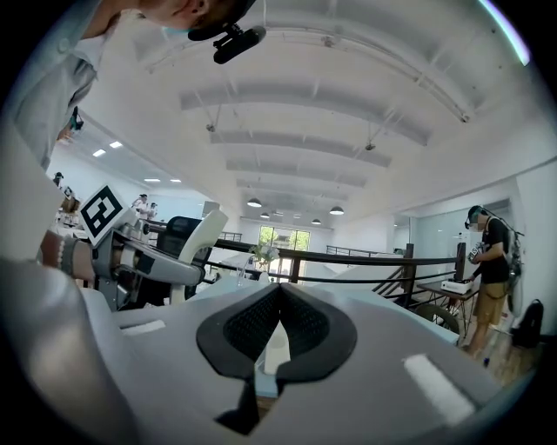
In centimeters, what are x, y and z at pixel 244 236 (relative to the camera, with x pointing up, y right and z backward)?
(-90.6, -185.5, -656.1)

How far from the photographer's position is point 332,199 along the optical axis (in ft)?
19.34

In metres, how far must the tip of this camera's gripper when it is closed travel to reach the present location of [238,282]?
0.83

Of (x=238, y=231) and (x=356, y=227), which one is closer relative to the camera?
(x=356, y=227)

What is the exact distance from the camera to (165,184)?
4844 millimetres

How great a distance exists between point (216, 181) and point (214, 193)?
0.48 meters

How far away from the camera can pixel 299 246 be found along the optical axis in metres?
6.63

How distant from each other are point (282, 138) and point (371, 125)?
2.28m

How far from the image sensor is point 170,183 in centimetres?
480.1

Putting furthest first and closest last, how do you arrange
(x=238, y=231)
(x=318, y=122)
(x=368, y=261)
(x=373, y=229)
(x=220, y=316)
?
(x=238, y=231)
(x=373, y=229)
(x=318, y=122)
(x=368, y=261)
(x=220, y=316)

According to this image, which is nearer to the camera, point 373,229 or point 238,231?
point 373,229

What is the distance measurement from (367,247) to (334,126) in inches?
165.90

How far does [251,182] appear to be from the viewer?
562.8cm

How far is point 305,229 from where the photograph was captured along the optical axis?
6888mm

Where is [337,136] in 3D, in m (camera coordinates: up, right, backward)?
(2.168, 1.481, -2.915)

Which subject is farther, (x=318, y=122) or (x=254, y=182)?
(x=254, y=182)

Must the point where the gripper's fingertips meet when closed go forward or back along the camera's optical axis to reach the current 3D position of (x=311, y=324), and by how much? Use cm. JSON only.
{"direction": "back", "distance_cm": 4.4}

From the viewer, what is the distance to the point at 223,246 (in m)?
1.05

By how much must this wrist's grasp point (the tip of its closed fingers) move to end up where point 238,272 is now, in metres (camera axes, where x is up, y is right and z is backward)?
(-0.307, -0.277, -0.719)

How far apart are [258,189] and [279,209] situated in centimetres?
148.8

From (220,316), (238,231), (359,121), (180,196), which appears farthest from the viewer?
(238,231)

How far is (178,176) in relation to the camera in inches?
120.06

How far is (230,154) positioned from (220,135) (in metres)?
0.98

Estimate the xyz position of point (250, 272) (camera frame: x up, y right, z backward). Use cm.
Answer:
(-45.8, -25.7, -106.2)

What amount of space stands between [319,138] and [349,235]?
172.07 inches

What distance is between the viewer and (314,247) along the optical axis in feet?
22.20

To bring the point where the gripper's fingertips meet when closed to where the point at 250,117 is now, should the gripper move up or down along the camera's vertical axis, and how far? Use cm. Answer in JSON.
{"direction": "up", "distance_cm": 254.5}
